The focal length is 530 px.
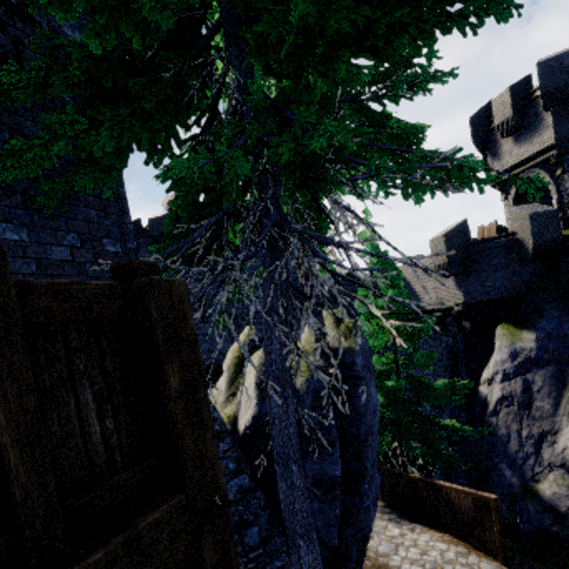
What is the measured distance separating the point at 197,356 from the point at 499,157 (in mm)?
26795

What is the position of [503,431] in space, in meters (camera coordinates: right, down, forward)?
(8.28, 5.64, 19.30)

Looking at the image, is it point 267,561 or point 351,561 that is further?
point 351,561

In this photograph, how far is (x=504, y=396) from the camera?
64.9 feet

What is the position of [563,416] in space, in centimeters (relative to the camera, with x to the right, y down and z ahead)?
(984, 474, 1805)

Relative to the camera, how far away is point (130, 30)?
5.12 meters

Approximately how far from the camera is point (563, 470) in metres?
17.3

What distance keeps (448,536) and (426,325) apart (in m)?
7.52

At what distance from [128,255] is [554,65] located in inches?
814

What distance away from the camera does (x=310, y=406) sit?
8752mm

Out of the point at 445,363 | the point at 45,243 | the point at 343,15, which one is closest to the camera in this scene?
the point at 343,15

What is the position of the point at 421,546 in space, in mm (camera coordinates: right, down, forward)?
(4101, 7833, 14764)

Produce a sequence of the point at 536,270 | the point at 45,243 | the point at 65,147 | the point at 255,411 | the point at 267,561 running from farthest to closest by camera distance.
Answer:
1. the point at 536,270
2. the point at 255,411
3. the point at 267,561
4. the point at 45,243
5. the point at 65,147

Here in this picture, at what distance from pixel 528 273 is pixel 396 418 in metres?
8.11

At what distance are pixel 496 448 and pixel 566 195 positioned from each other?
1124cm

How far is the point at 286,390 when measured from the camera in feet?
16.6

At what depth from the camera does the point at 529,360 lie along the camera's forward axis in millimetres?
19626

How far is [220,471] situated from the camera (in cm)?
270

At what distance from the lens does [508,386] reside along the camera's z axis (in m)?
19.8

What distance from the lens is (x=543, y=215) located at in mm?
21261

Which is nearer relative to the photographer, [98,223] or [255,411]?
[98,223]

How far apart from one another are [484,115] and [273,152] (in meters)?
26.0

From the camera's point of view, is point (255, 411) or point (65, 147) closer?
point (65, 147)
